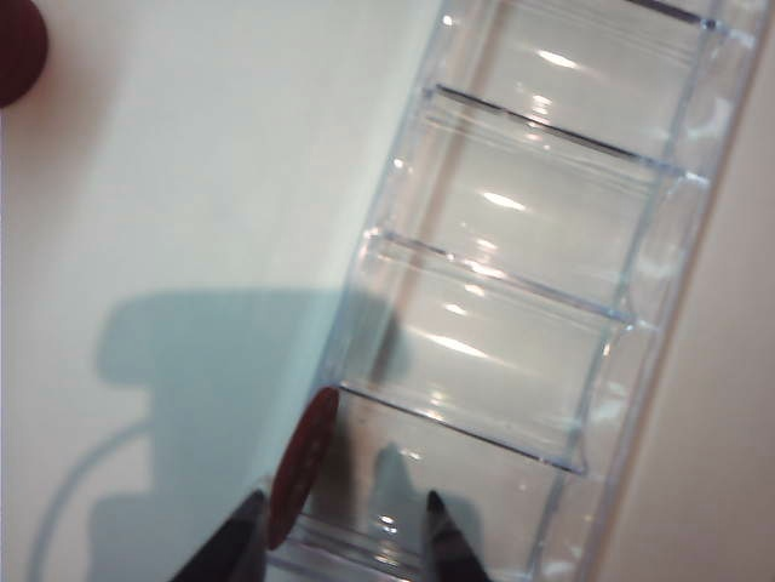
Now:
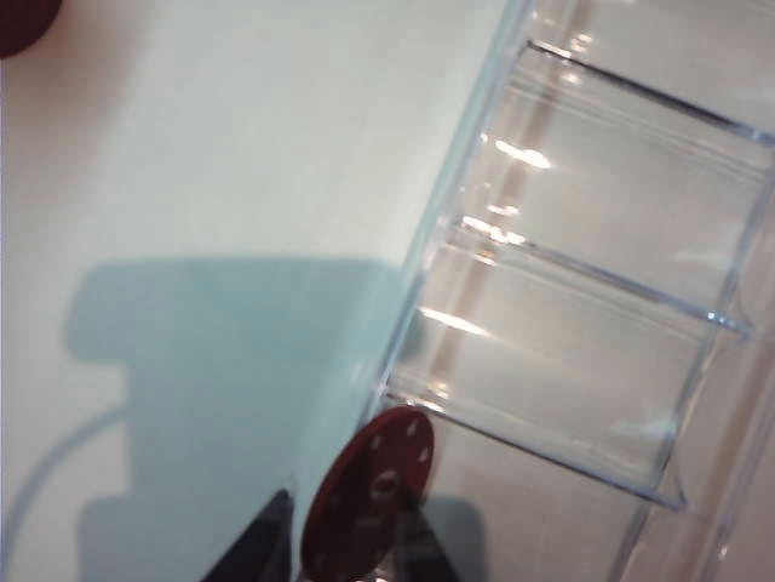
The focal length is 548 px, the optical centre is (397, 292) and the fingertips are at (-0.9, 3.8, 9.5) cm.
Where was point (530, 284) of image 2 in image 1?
[455, 288]
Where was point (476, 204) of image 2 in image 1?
[405, 222]
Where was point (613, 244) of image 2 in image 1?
[523, 252]
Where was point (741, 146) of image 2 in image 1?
[628, 165]
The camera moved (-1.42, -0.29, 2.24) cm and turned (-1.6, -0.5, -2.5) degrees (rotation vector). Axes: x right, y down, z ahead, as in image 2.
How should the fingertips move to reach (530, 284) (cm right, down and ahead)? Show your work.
Match in image 1: (455, 288)
Lens distortion: small
Corrected for the turn = (455, 288) rotated by (1.6, 0.5, 2.5) degrees = (460, 275)
Shift in x = 460 − 530 = -70 px
Pixels from centre = 460 − 397 = 63 px
Depth = (focal length × move right − pixels from centre × move ahead) ÷ shift = (548 × (-1.42) − 63 × 2.24) ÷ (-70) = (-778.16 − 141.12) ÷ (-70) = -919.28 ÷ (-70) = 13.1 cm
Right of the camera = (x − centre x) × depth ÷ focal length = (530 − 397) × 13.1 ÷ 548 = 3.2 cm
Down from the camera = (y − centre y) × depth ÷ focal length = (284 − 292) × 13.1 ÷ 548 = -0.2 cm
From the fingertips = (right, down, depth) − fingertips = (3.2, -0.2, 13.1) − (-0.9, 3.8, 9.5) = (4.1, -4.0, 3.6) cm
Between the fingers? no
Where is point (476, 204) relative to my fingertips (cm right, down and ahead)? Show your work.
Match in image 1: (405, 222)
Lens distortion: small
Corrected for the turn = (405, 222) rotated by (1.6, 0.5, 2.5) degrees = (413, 207)
Shift in x = 413 − 476 = -63 px
Pixels from centre = 413 − 397 = 16 px
Depth = (focal length × move right − pixels from centre × move ahead) ÷ shift = (548 × (-1.42) − 16 × 2.24) ÷ (-63) = (-778.16 − 35.84) ÷ (-63) = -814 ÷ (-63) = 12.9 cm
Right of the camera = (x − centre x) × depth ÷ focal length = (476 − 397) × 12.9 ÷ 548 = 1.9 cm
Down from the camera = (y − centre y) × depth ÷ focal length = (204 − 292) × 12.9 ÷ 548 = -2.1 cm
From the fingertips = (right, down, depth) − fingertips = (1.9, -2.1, 12.9) − (-0.9, 3.8, 9.5) = (2.8, -5.9, 3.4) cm
Between the fingers? no
